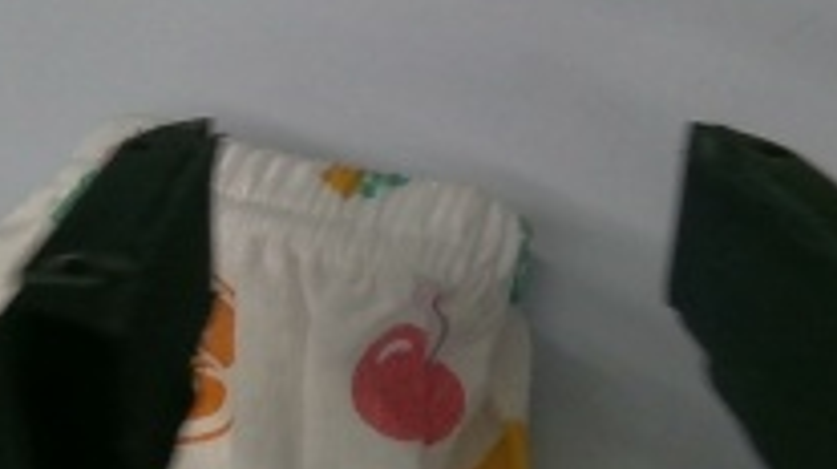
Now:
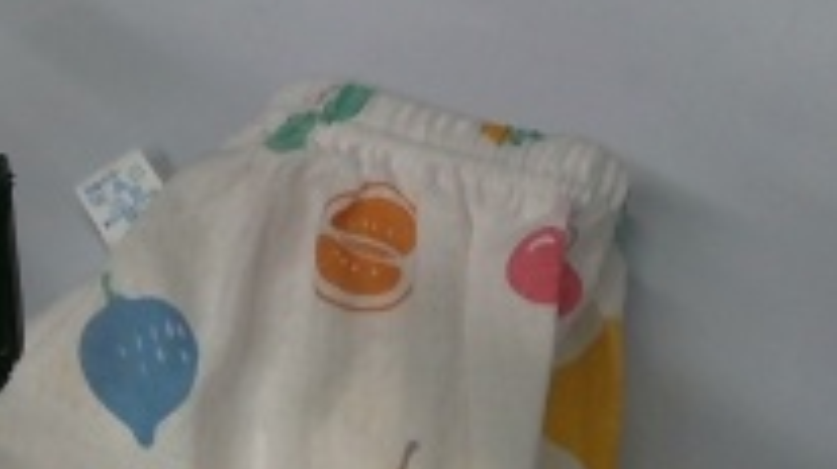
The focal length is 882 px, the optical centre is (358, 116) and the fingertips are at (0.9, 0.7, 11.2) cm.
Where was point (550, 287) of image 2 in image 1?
[411, 413]
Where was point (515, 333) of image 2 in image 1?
out of view
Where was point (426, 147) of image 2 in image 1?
[250, 209]
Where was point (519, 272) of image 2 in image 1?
[369, 393]
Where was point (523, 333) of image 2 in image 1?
out of view
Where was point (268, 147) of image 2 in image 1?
[56, 220]
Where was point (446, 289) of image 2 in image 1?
[276, 418]
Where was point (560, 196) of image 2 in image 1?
[421, 273]
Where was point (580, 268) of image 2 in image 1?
[458, 366]
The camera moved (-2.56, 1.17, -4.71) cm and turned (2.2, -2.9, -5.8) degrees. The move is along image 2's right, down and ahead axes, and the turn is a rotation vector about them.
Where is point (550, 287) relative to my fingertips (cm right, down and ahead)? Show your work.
In image 1: (411, 413)
Lens distortion: small
Without the rotation = (411, 413) rotated by (-2.2, 2.9, 5.8) degrees = (424, 458)
Parallax in y = 458 - 287 = 171 px
Pixels from centre = 458 - 116 = 342 px
Depth = (focal length * move down - pixels from centre * move ahead) / parallax = (882 * 1.17 - 342 * (-4.71)) / 171 = (1031.94 - (-1610.82)) / 171 = 2642.76 / 171 = 15.5 cm
Right of the camera = (x - centre x) * depth / focal length = (550 - 358) * 15.5 / 882 = 3.4 cm
Down from the camera = (y - centre y) * depth / focal length = (287 - 116) * 15.5 / 882 = 3.0 cm
From the fingertips = (right, down, depth) - fingertips = (3.4, 3.0, 15.5) - (0.9, 0.7, 11.2) = (2.5, 2.3, 4.3) cm
Would the fingertips close on that exact spot? no
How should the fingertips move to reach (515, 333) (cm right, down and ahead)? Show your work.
In image 1: out of view, so can't triangulate
Depth by eye ≈ 15.4 cm
Right of the camera = (x - centre x) * depth / focal length = (515 - 358) * 15.4 / 882 = 2.7 cm
Down from the camera = (y - centre y) * depth / focal length = (333 - 116) * 15.4 / 882 = 3.8 cm
From the fingertips = (right, down, depth) - fingertips = (2.7, 3.8, 15.4) - (0.9, 0.7, 11.2) = (1.8, 3.1, 4.2) cm
Would the fingertips close on that exact spot? no
